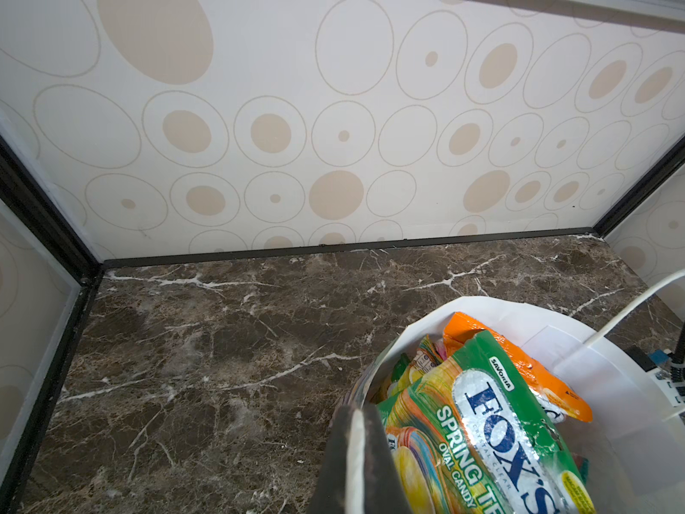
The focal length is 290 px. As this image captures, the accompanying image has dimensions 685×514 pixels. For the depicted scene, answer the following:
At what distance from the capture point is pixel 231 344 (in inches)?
17.50

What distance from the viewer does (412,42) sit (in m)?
0.378

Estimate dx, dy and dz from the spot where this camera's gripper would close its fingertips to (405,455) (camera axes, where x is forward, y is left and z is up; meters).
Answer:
(0.113, -0.043, -0.085)

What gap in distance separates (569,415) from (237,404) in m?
0.372

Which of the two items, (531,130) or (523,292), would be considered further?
(523,292)

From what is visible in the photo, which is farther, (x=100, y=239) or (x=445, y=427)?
(x=100, y=239)

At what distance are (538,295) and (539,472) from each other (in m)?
0.492

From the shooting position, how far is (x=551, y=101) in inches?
18.88

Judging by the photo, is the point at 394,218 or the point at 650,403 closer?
the point at 650,403

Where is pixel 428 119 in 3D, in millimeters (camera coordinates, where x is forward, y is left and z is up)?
(464, -143, 210)

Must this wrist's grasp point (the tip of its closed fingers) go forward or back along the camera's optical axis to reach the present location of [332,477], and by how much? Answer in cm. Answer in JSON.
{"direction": "back", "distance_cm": 2.7}

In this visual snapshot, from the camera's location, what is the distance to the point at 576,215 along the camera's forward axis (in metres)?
0.733

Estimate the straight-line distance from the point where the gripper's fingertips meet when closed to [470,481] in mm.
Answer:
145

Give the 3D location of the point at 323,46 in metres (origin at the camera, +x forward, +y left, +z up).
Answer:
(0.364, 0.022, 0.248)

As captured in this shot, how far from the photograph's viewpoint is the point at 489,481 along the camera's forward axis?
0.583 ft

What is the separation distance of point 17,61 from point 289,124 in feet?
0.944

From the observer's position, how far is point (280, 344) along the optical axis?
0.453 metres

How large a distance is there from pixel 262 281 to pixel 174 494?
284mm

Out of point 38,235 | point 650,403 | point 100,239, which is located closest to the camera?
point 650,403

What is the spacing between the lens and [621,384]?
211 mm

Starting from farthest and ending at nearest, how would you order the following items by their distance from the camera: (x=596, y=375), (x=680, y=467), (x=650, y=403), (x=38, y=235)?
(x=38, y=235), (x=596, y=375), (x=650, y=403), (x=680, y=467)

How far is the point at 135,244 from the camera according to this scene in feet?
1.722

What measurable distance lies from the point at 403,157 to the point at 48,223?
0.547 meters

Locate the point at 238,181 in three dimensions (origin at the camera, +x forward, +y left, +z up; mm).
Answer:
(479, 168, 116)

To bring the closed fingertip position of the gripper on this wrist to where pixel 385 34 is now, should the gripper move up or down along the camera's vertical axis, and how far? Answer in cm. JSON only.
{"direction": "up", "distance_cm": 31.8}

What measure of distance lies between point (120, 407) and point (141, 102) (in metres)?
0.361

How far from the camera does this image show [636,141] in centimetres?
58.1
